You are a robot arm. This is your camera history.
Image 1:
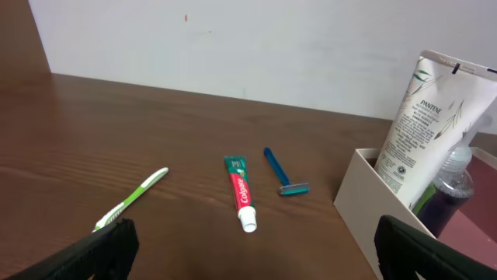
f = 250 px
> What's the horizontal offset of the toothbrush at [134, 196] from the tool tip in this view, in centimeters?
14.6 centimeters to the left, approximately.
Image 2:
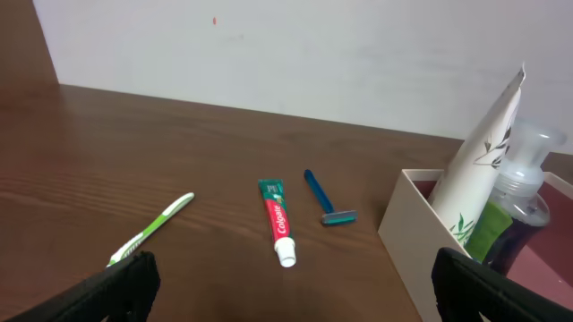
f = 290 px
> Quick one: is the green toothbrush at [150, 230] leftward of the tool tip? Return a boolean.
True
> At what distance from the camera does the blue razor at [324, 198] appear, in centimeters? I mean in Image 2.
38.1 centimeters from the camera.
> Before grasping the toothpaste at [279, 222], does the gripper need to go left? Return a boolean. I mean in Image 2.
True
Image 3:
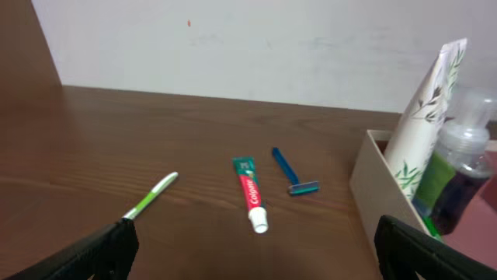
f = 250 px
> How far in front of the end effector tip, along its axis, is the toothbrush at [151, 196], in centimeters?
Close to 18.8 centimeters.
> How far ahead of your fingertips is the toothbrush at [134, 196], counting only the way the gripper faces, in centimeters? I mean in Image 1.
About 18.2 centimeters along the axis.
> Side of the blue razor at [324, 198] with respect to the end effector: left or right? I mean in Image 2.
Right, judging by the image.
